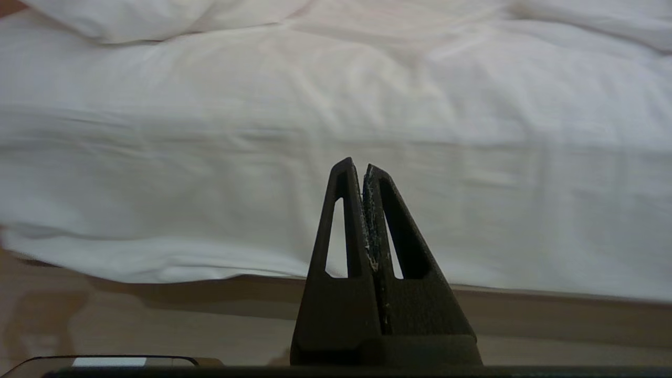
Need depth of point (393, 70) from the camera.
The depth is 38.1 centimetres.
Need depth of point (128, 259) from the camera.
The depth is 50.0 centimetres.
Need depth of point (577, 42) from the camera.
The depth is 43.6 centimetres.
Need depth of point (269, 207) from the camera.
The depth is 43.2 centimetres.
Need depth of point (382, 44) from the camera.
The depth is 42.7 centimetres.
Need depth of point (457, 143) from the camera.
The depth is 35.5 centimetres.
